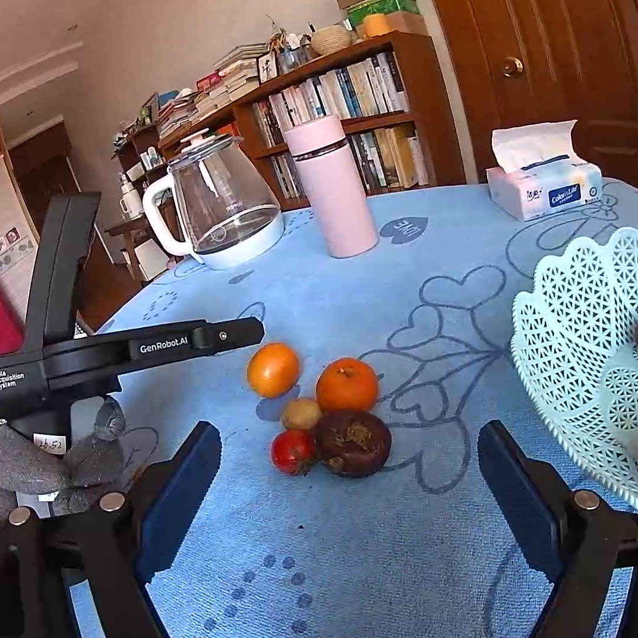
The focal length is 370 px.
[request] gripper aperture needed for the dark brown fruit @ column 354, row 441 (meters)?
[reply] 0.039 m wide.
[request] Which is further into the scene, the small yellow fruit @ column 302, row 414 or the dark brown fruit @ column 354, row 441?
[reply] My answer is the small yellow fruit.
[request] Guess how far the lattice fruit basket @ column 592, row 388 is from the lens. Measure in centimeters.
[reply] Approximately 17.9 cm.
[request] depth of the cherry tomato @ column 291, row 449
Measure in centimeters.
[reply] Estimated at 19.7 cm.
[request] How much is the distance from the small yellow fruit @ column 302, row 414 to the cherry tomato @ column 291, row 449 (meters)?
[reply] About 0.027 m, straight-line.
